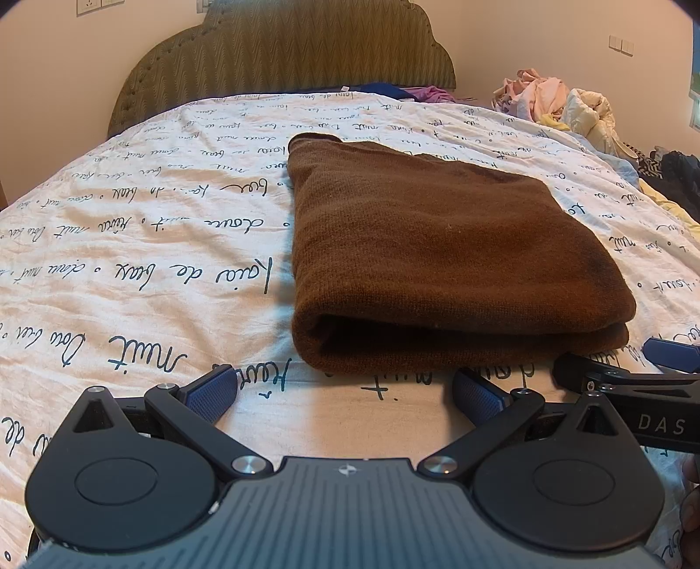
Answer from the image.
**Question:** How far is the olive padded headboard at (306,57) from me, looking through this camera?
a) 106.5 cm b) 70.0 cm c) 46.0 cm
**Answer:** a

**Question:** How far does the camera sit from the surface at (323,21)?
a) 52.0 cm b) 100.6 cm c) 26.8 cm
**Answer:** b

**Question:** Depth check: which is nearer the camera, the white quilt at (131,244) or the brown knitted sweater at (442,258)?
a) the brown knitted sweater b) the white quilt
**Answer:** a

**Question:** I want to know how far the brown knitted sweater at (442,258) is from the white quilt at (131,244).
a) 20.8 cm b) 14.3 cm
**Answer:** a

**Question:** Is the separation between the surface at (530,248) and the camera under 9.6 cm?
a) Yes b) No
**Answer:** b

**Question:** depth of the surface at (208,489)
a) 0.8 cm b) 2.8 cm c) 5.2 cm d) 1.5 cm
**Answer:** c

